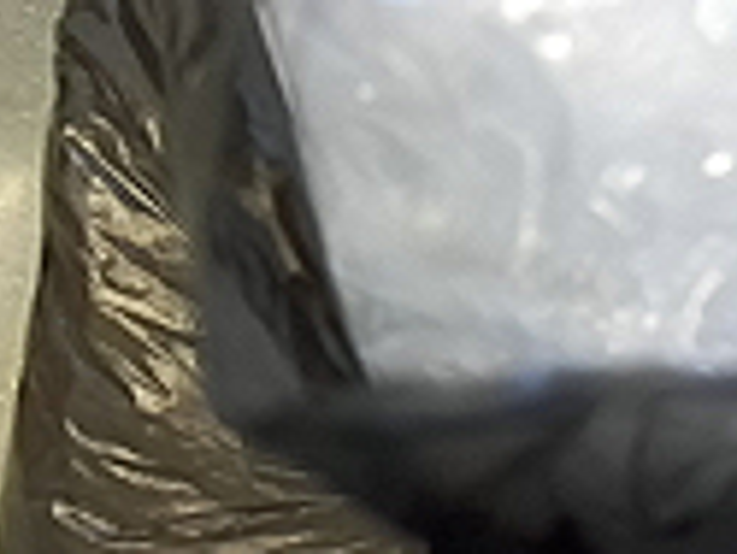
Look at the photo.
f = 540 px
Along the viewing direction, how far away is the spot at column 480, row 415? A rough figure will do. 6 inches.
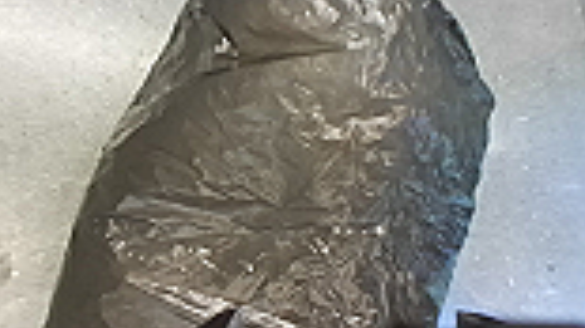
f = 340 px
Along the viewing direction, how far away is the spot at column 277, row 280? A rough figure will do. 6 inches.
